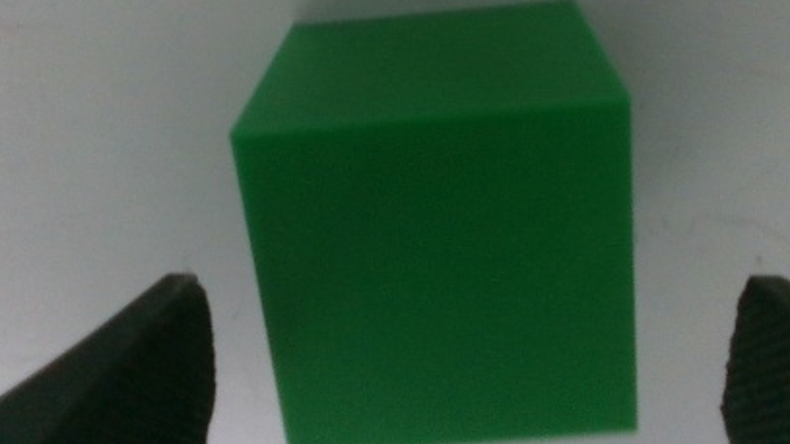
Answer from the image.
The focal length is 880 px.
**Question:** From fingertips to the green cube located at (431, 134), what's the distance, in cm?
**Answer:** 3.3 centimetres

